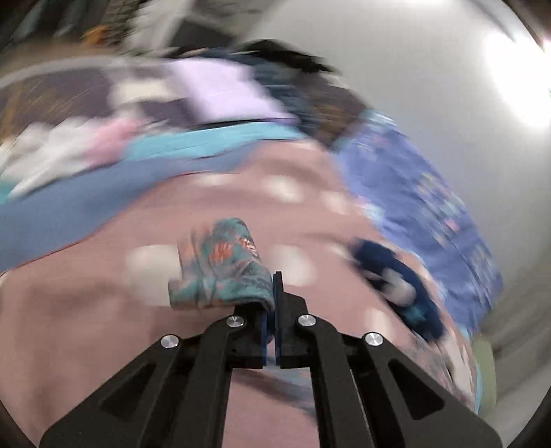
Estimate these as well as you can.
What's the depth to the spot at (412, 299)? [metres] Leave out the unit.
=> 0.380
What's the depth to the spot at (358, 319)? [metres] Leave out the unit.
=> 0.278
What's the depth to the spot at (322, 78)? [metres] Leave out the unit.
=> 0.841
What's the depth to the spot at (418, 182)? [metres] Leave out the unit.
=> 0.839
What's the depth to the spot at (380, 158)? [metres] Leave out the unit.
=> 0.863
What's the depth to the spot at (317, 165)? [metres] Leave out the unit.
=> 0.507
